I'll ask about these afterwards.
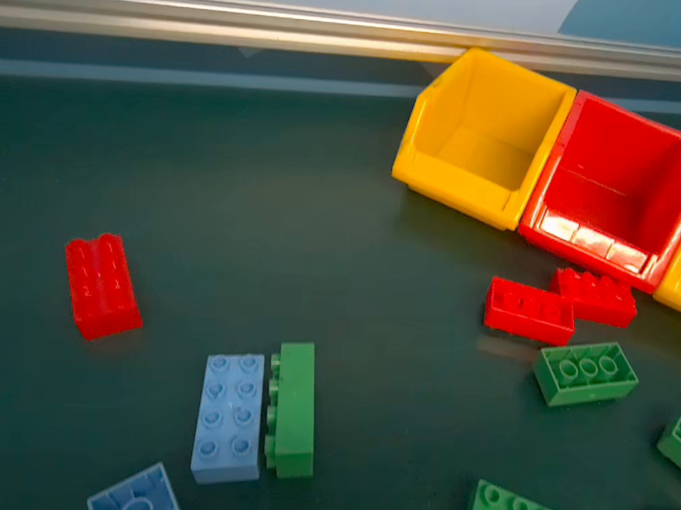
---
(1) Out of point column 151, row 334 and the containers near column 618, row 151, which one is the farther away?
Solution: The containers near column 618, row 151.
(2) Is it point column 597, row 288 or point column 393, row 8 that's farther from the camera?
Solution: Point column 393, row 8.
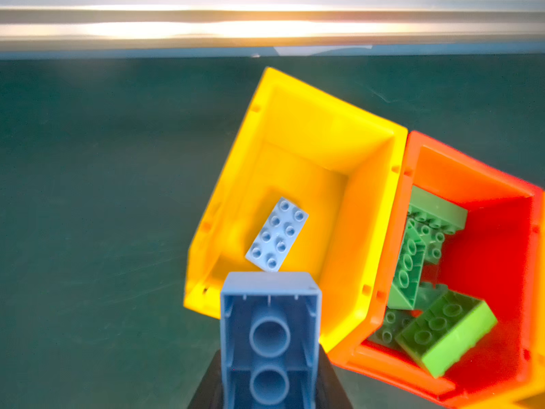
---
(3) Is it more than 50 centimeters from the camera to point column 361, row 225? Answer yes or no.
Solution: No.
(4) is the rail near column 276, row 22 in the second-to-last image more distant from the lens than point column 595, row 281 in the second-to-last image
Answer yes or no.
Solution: Yes.
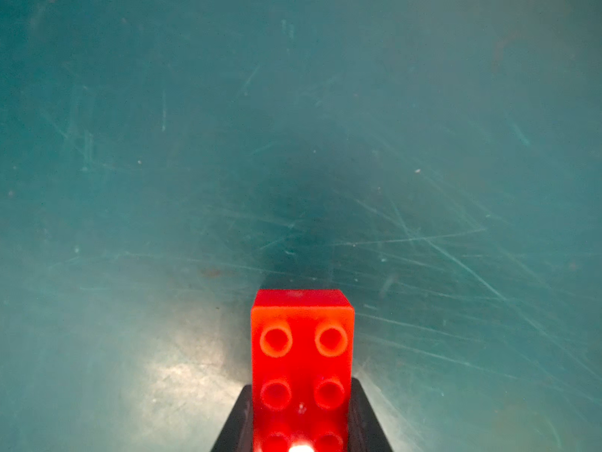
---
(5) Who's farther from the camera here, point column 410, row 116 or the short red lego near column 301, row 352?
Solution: Point column 410, row 116.
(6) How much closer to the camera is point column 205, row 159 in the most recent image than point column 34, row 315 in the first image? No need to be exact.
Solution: 22 centimeters.
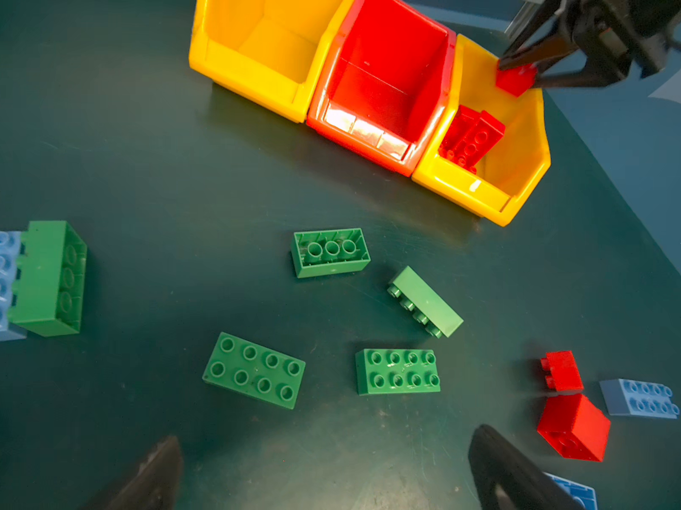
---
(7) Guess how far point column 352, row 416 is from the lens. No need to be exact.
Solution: 21 centimeters.
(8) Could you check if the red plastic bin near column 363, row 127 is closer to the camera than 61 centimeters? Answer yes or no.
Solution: Yes.
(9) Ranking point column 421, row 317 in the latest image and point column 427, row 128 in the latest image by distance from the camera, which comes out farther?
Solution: Point column 427, row 128 in the latest image.
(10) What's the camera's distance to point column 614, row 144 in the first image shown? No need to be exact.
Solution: 44 centimeters.
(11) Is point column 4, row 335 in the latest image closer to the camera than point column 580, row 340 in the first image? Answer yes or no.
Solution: Yes.
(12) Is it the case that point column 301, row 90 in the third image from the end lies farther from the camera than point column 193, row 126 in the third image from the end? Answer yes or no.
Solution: No.
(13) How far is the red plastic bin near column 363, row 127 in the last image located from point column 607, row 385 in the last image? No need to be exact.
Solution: 36 centimeters.
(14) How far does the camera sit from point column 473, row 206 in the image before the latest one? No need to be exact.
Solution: 10 centimeters.
